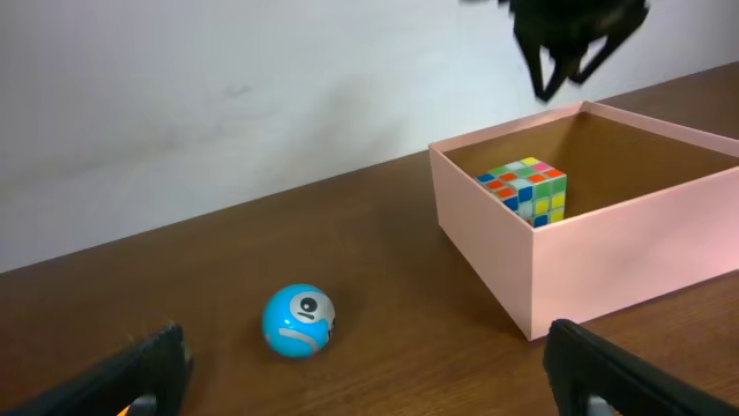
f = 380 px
**is the multicoloured checkered block located at (527,184) on the gripper's right side
Return a boolean.**
True

**Am I, at my fingertips, closer than 9 centimetres to the blue ball located at (298,316)? Return a boolean.**
False

**What distance along the pointing axis separates the jaws from the multicoloured checkered block located at (527,184)? Tell me briefly.**
Around 27.0 centimetres forward.

